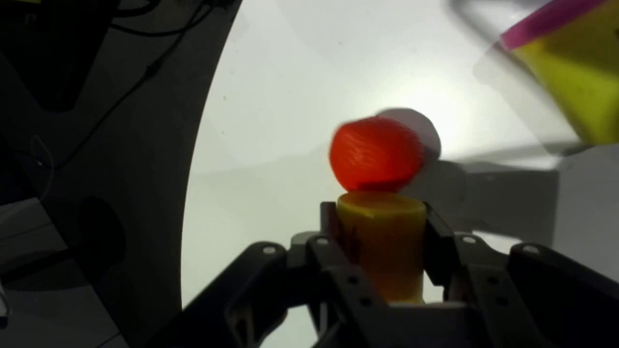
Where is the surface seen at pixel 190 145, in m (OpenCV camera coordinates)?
(-0.442, -0.112, 1.300)

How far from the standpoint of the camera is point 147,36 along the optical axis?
1272 mm

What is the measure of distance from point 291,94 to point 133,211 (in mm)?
1548

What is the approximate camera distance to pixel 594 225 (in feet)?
0.548

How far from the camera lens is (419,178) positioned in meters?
0.201

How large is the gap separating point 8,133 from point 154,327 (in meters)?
1.330

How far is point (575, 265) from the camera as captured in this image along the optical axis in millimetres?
112

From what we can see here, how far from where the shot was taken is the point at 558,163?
16.8 centimetres

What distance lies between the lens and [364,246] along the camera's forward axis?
13.8cm

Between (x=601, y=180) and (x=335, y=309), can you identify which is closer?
(x=335, y=309)

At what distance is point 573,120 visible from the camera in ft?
0.447

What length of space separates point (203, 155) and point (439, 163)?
0.577 feet

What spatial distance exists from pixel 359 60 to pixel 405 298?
13.0 cm

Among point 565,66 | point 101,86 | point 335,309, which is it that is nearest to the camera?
point 335,309

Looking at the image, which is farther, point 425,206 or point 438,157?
point 438,157

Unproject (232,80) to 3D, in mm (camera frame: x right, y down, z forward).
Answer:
(-55, -66, 247)

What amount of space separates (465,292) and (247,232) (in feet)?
0.648

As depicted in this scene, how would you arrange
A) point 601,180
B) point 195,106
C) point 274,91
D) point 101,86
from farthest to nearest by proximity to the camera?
point 101,86 > point 195,106 > point 274,91 > point 601,180

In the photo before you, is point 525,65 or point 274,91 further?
point 274,91

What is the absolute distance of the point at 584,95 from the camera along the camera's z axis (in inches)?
4.99

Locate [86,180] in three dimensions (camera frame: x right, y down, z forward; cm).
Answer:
(-106.1, 2.0, 167.7)

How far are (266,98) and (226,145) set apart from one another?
51mm

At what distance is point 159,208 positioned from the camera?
1.468 meters
